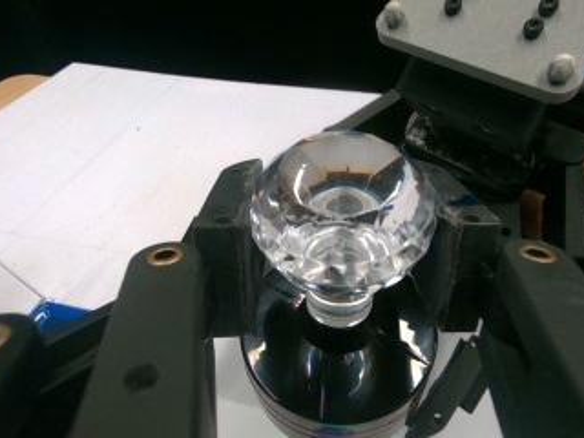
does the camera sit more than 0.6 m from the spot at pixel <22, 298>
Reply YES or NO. NO
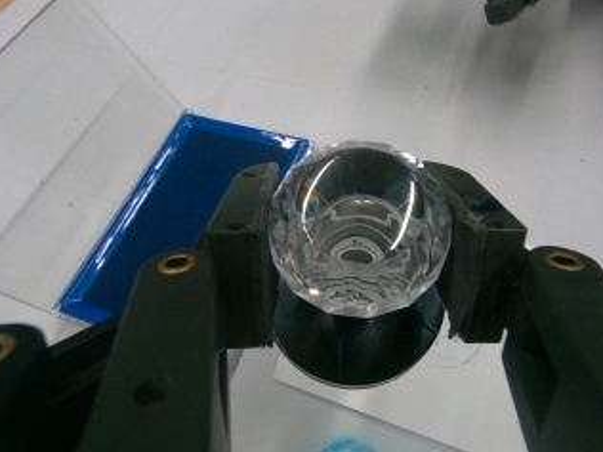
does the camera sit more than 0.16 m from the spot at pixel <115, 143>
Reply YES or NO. YES
